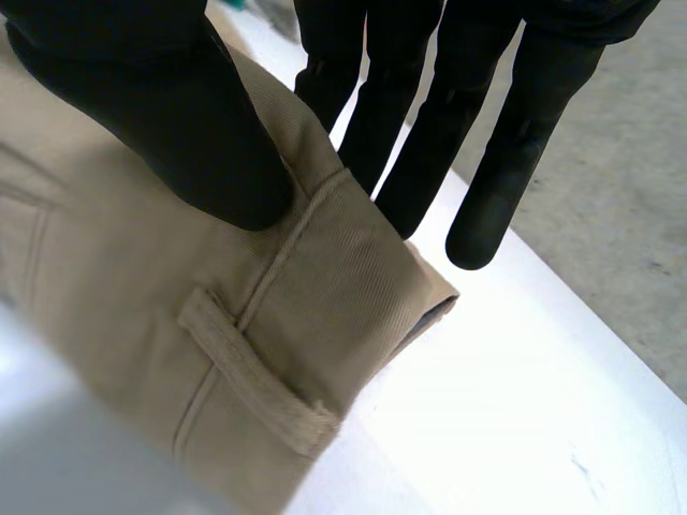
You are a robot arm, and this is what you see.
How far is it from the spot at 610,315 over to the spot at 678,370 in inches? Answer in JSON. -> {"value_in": 4.4}
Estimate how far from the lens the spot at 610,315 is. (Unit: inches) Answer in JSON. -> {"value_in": 24.8}
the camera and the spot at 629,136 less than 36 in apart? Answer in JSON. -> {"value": true}
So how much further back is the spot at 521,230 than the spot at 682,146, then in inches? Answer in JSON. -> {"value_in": 5.0}
